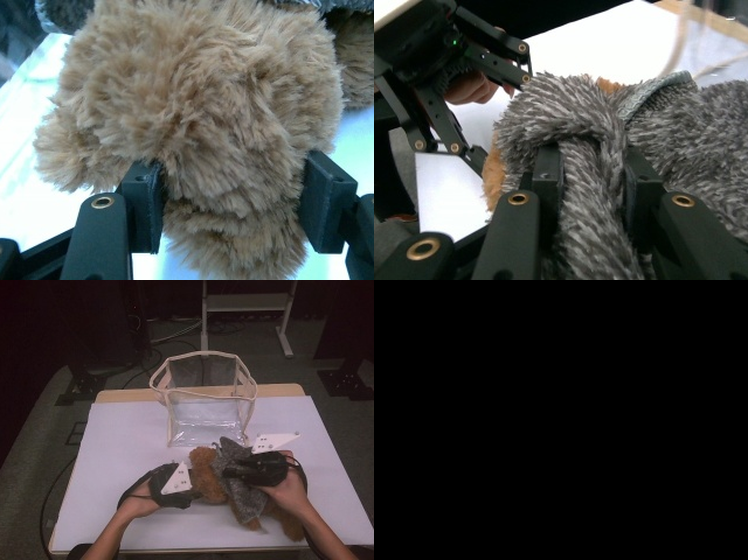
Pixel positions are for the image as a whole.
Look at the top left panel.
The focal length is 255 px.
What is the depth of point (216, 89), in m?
0.077
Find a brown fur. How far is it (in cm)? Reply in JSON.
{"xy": [202, 105], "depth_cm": 7.7}
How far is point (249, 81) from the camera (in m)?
0.079
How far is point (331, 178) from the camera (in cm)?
7.1
